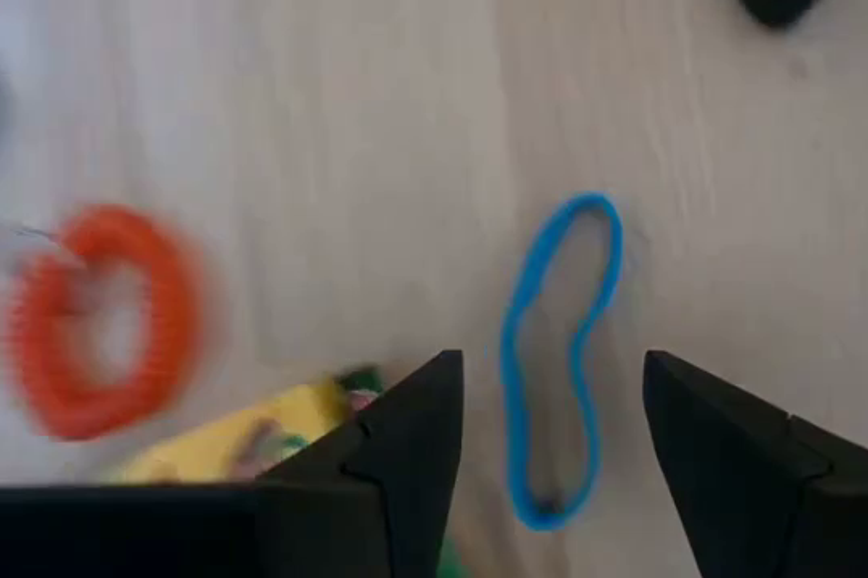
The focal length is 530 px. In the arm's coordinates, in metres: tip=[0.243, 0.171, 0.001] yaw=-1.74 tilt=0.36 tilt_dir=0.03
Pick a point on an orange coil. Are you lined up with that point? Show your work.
Orange coil: pixel (113, 236)
Going straight down, the gripper lands at: (561, 361)
Gap right in the image ≈ -0.111 m
Gap up in the image ≈ 0.031 m
Image right, in the arm's axes = (cos(yaw), sin(yaw)) = (cos(-1.74), sin(-1.74)) = (-0.168, -0.986)
Image up, in the arm's axes = (-sin(yaw), cos(yaw)) = (0.986, -0.168)
Move = gap right × image right + gap up × image up = -0.111 × (-0.168, -0.986) + 0.031 × (0.986, -0.168) = (0.049, 0.104) m
Goal = tip + move = (0.243, 0.171) + (0.049, 0.104) = (0.292, 0.275) m
Length of the move = √(0.049² + 0.104²) = 0.115 m
Lined up (within 0.02 m)? 0.115 ≥ 0.02, so no
